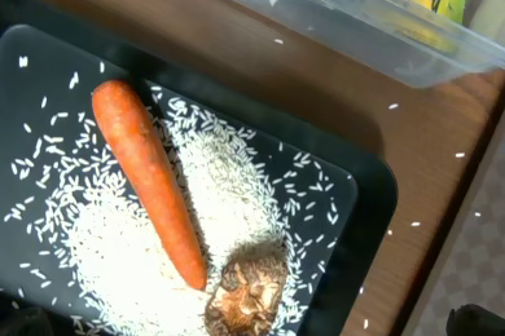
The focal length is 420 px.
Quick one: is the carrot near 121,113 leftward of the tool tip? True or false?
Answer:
true
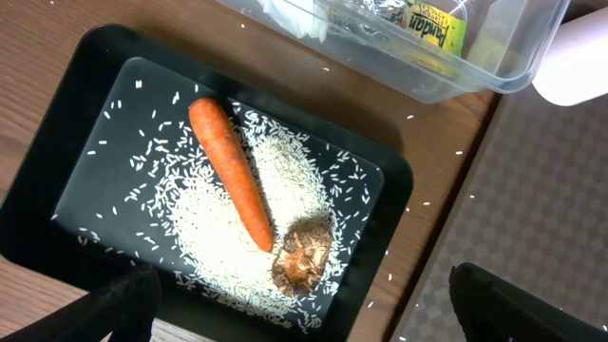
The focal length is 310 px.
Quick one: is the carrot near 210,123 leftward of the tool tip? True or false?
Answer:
true
